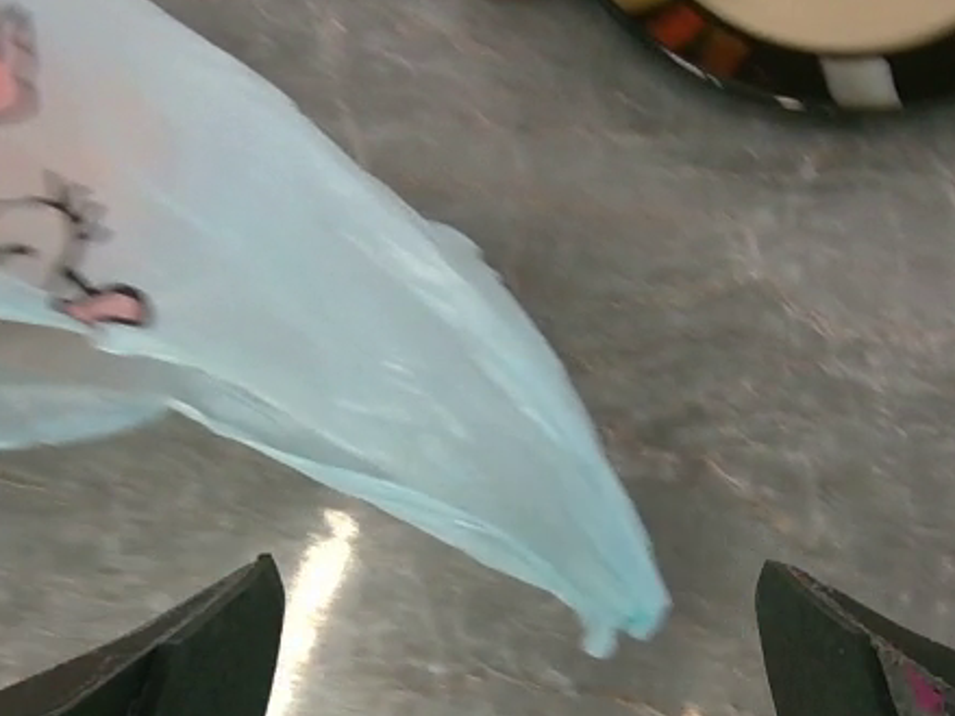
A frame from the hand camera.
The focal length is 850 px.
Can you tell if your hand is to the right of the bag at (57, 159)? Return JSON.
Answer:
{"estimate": true}
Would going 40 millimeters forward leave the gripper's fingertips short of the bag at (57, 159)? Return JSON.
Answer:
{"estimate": true}
